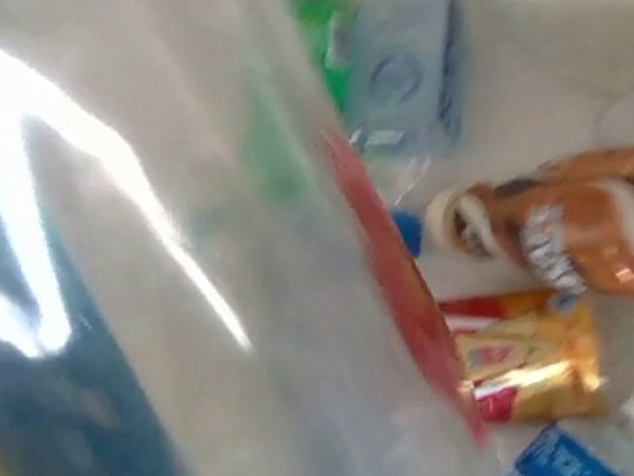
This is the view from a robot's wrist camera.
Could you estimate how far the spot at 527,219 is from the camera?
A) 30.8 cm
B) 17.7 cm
A)
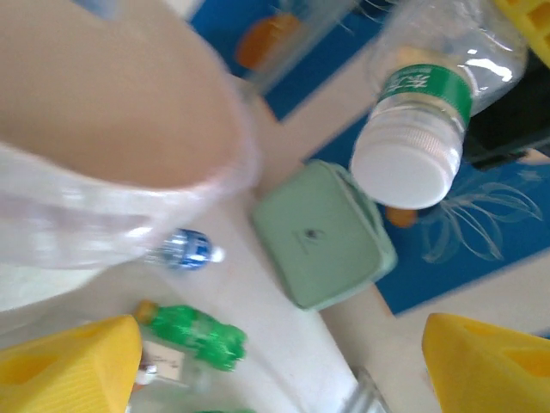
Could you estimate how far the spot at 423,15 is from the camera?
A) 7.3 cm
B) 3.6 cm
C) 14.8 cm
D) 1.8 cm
C)
